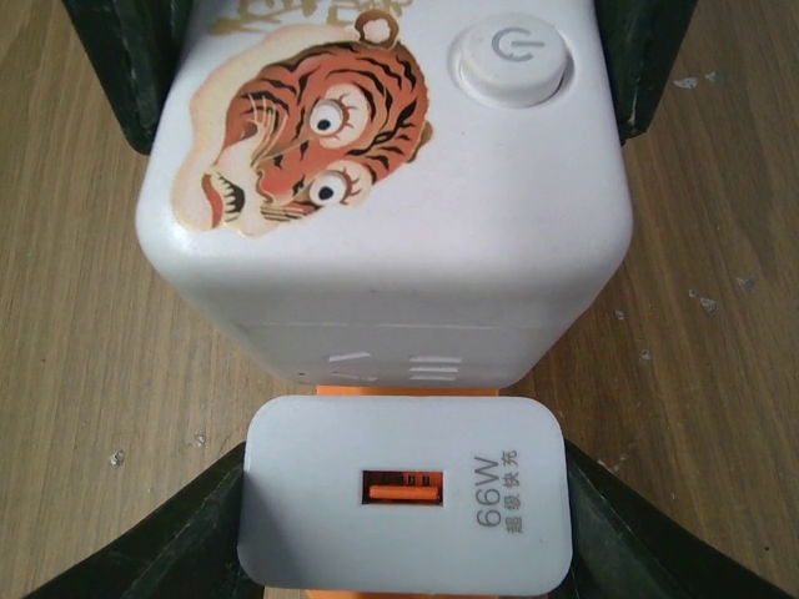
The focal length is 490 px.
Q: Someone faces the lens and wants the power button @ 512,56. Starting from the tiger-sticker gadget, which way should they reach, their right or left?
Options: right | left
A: left
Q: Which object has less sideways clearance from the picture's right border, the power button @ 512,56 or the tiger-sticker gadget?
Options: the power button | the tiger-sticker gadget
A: the power button
